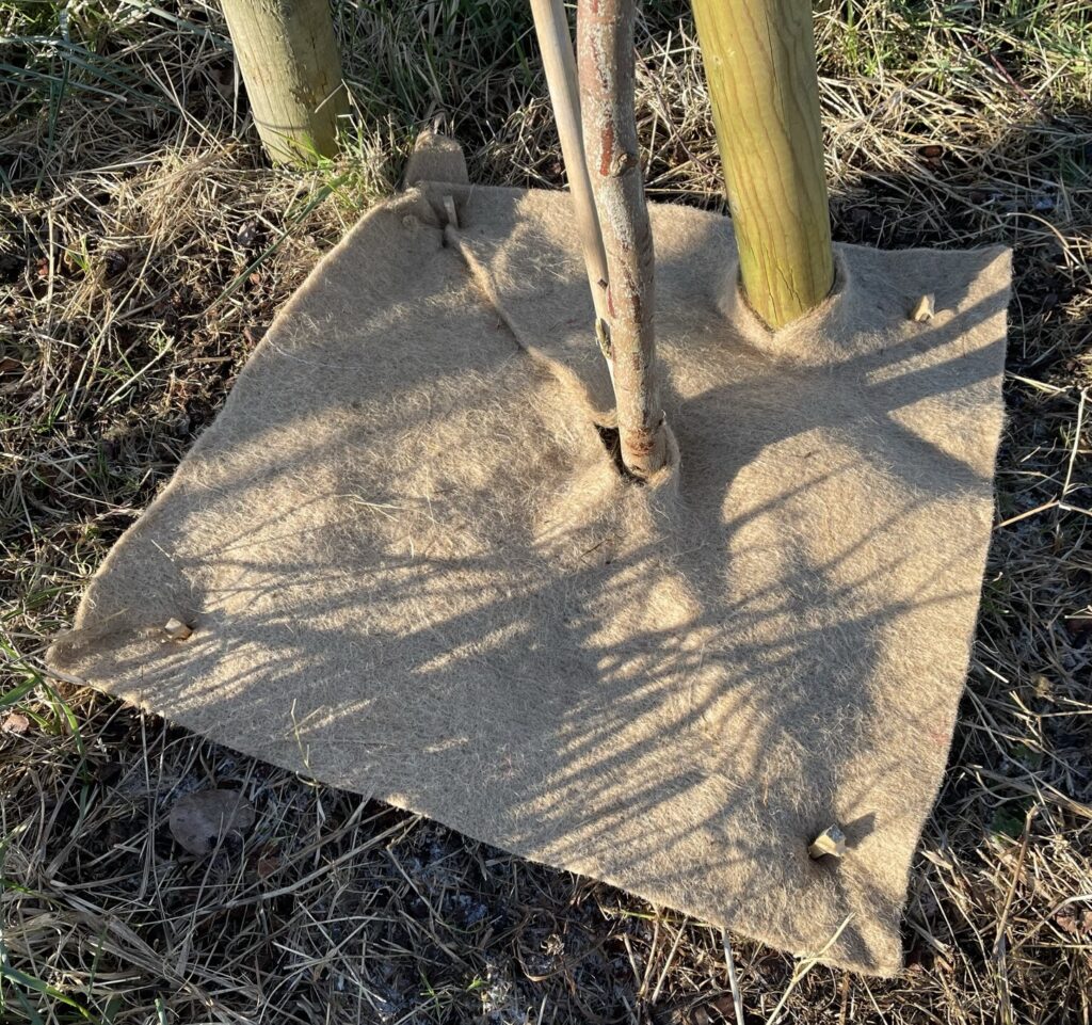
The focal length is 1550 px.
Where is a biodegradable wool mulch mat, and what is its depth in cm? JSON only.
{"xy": [581, 583], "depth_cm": 94.4}
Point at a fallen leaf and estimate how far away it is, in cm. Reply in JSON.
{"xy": [210, 818], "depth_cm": 93.6}
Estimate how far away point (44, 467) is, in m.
1.049
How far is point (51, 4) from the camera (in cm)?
118.0
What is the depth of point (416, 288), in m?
1.052
